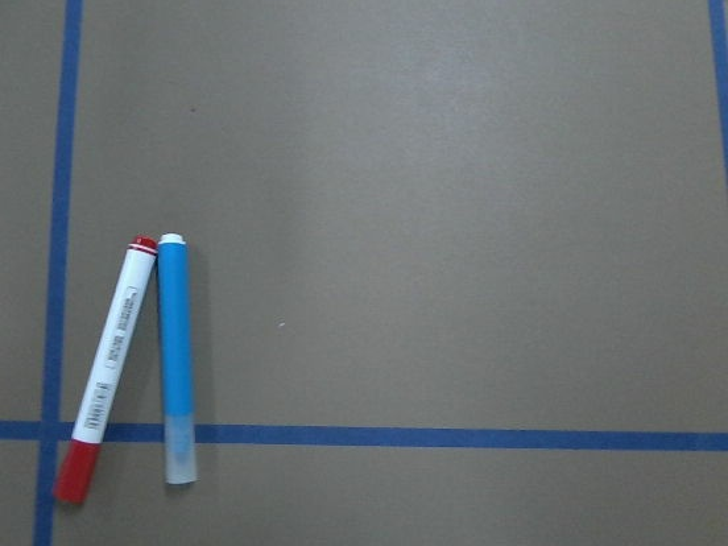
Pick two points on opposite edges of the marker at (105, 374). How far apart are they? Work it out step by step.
True span ≈ 14.2 cm
Edge pixels: (67, 500), (147, 238)
Span in the image = √((147 − 67)² + (500 − 238)²) = 274 px
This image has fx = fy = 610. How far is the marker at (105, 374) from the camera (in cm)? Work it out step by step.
Distance = focal length × true span ÷ span in the image = 610 × 14.2 ÷ 274 = 31.6 cm
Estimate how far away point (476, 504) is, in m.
0.33
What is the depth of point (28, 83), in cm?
36.0
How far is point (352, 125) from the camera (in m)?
0.36
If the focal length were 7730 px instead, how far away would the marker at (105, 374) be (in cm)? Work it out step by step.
Distance = focal length × true span ÷ span in the image = 7730 × 14.2 ÷ 274 = 400.6 cm
